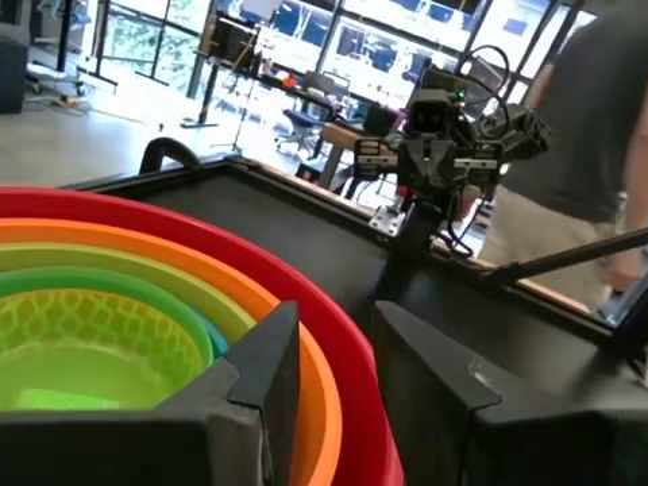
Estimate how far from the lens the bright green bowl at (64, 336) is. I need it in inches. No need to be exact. 9 inches
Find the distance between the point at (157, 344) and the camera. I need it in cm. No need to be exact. 23 centimeters
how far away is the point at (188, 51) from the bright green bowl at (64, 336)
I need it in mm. 5218 millimeters
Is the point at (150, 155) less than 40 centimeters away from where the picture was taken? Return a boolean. false
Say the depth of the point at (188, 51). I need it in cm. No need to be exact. 476 centimeters
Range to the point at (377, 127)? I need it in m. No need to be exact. 2.45 meters
